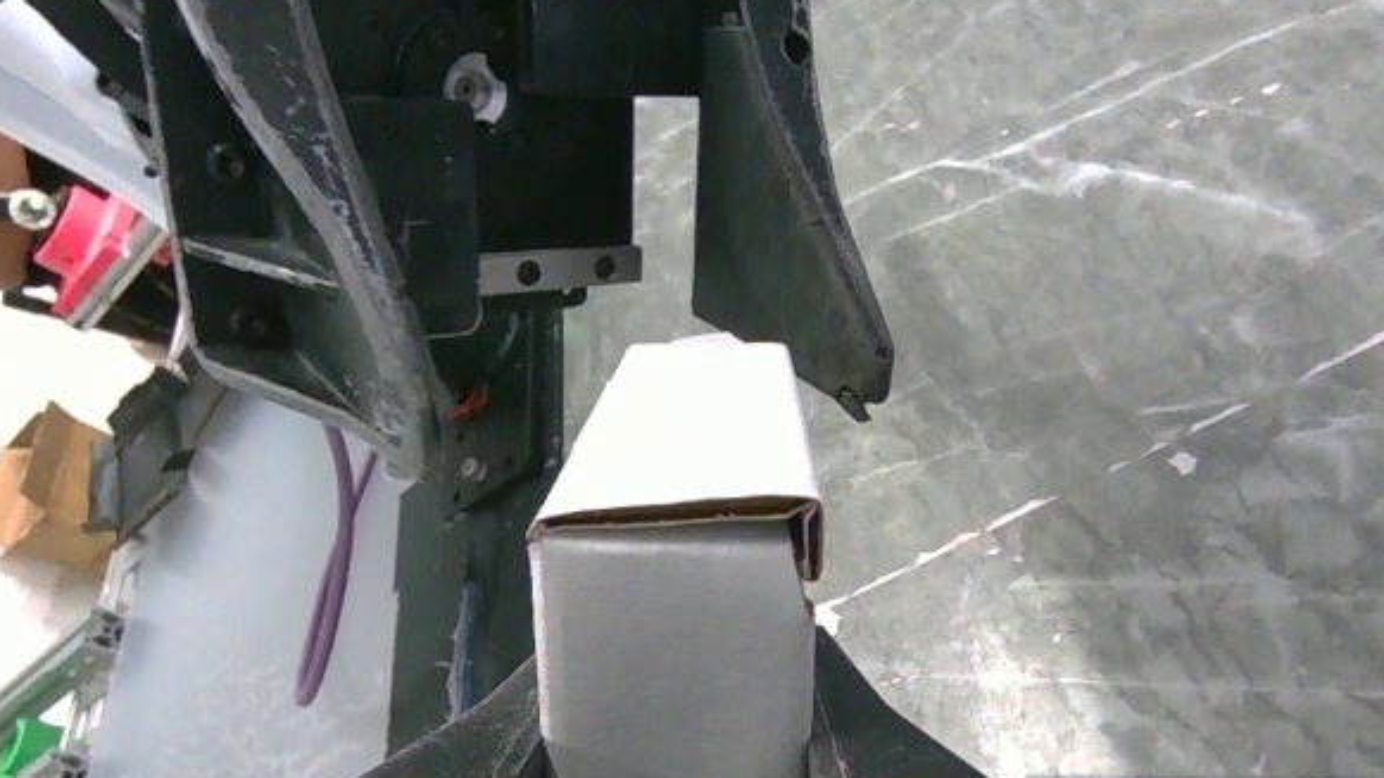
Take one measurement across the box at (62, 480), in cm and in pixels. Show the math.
Real size ≈ 34.2 cm
Endpoints: (35, 557), (82, 425)
Size in pixels = sqrt((82 - 35)^2 + (557 - 425)^2) = 140 px
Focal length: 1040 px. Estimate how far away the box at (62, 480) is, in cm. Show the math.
Distance = focal length * real size / size in pixels = 1040 * 34.2 / 140 = 254.1 cm
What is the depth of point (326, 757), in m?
0.524
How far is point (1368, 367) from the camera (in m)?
0.267
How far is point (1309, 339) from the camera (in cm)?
28.1
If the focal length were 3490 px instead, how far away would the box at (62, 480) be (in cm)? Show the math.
Distance = focal length * real size / size in pixels = 3490 * 34.2 / 140 = 852.6 cm
